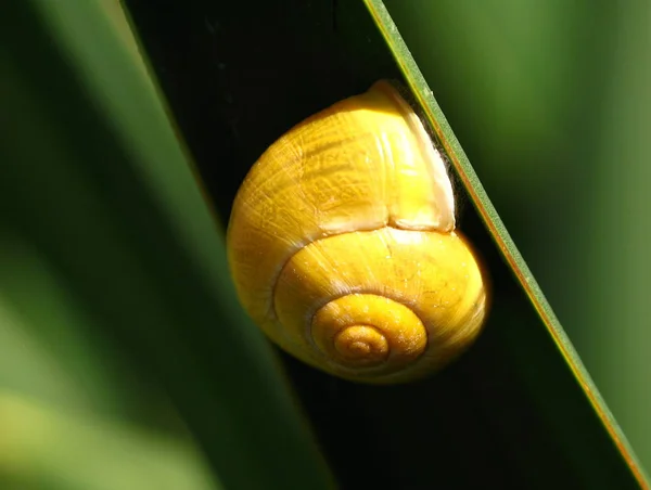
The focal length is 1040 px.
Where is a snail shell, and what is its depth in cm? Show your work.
Pixel: (357, 244)
Edge pixels: (316, 114), (398, 381)
Span in the image = sqrt((398 - 316)^2 + (381 - 114)^2) = 279 px
Physical span ≈ 1.9 cm
Distance from the camera = focal length * physical span / span in the image = 1040 * 1.9 / 279 = 7.1 cm
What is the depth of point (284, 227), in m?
0.07
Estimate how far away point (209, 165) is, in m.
0.08
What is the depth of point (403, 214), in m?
0.07
